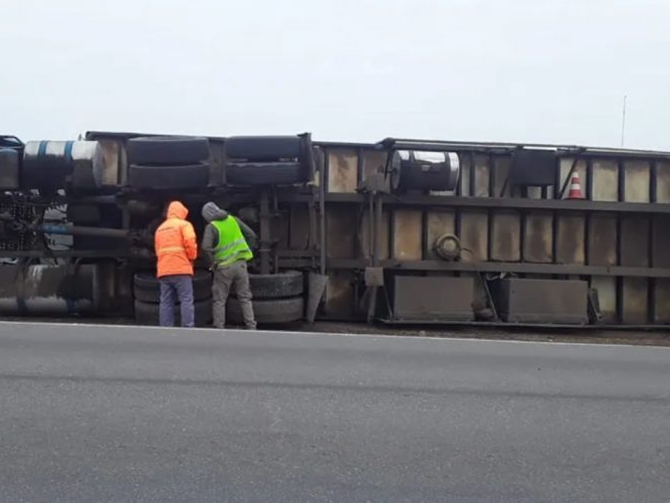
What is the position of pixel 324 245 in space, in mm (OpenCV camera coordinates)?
(-139, -74, 9758)

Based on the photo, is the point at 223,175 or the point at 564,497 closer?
the point at 564,497

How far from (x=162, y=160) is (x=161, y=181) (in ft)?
0.86

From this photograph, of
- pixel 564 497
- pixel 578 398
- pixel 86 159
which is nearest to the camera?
pixel 564 497

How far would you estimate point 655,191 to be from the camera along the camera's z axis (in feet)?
33.8

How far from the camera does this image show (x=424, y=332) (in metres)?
9.51

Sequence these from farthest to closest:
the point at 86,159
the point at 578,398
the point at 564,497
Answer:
the point at 86,159 → the point at 578,398 → the point at 564,497

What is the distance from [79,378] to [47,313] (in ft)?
14.2

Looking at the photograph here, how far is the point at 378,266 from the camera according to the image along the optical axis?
972cm

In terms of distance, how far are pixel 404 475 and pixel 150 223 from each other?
21.1ft

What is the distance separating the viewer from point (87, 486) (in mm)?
3602

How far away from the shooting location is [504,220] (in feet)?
33.6

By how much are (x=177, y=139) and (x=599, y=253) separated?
5941 mm

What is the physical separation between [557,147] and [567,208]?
0.84 m

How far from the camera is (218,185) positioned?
363 inches

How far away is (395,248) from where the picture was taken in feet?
33.0

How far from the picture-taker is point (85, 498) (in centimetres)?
347

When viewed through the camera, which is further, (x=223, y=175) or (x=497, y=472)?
(x=223, y=175)

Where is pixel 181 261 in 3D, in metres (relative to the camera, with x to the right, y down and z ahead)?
(-1.78, 0.11, 8.40)

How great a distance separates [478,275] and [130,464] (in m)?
7.00

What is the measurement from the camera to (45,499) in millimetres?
3436

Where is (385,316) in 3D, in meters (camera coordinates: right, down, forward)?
(0.67, 0.87, 9.99)
